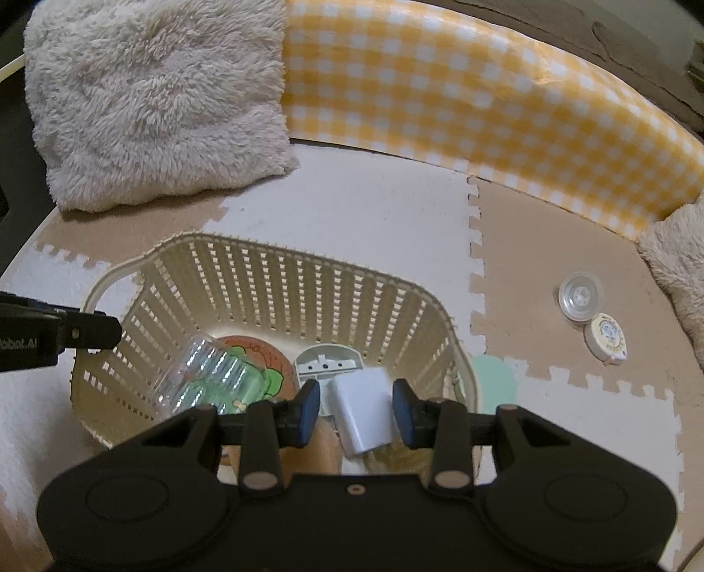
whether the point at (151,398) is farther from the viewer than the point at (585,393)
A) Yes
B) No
B
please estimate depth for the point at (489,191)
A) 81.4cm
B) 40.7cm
B
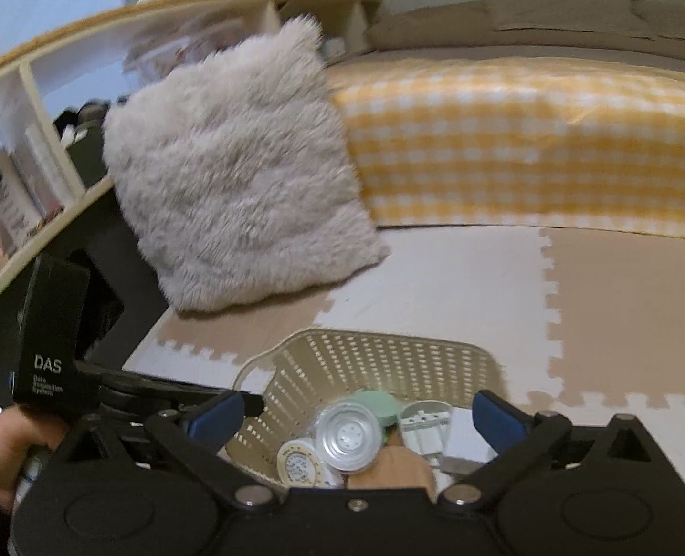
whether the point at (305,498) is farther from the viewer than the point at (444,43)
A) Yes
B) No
B
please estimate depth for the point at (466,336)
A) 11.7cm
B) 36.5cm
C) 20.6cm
B
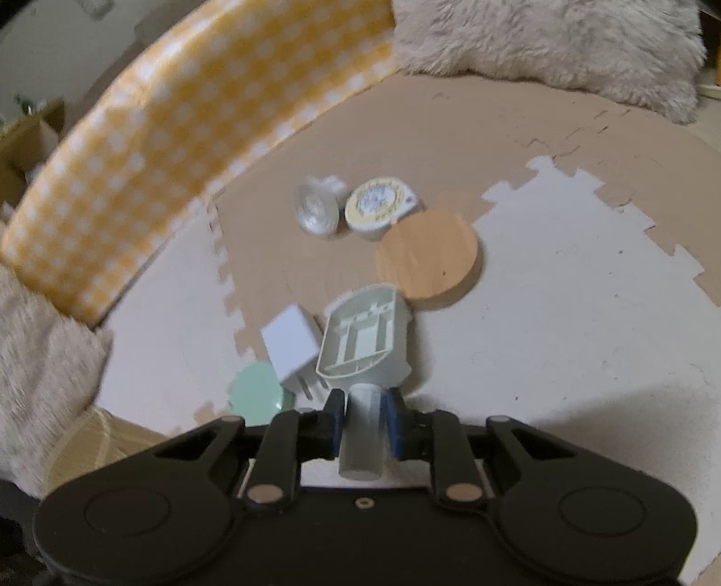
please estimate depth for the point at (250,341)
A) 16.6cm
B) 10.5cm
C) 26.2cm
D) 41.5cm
C
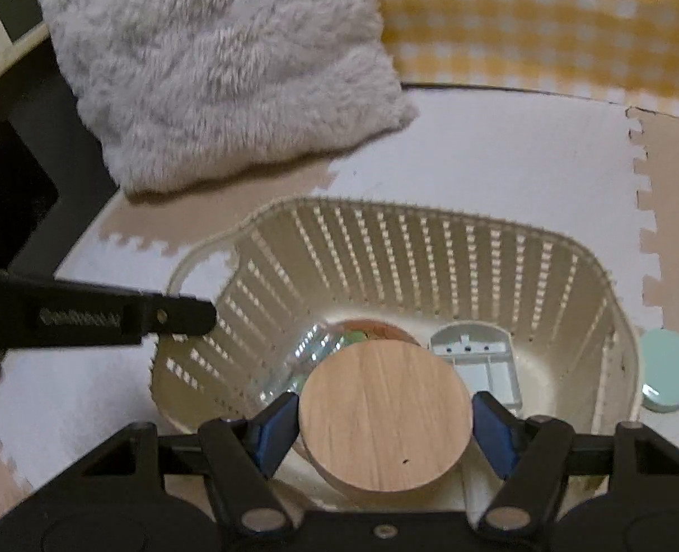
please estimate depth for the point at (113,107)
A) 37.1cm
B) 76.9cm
A
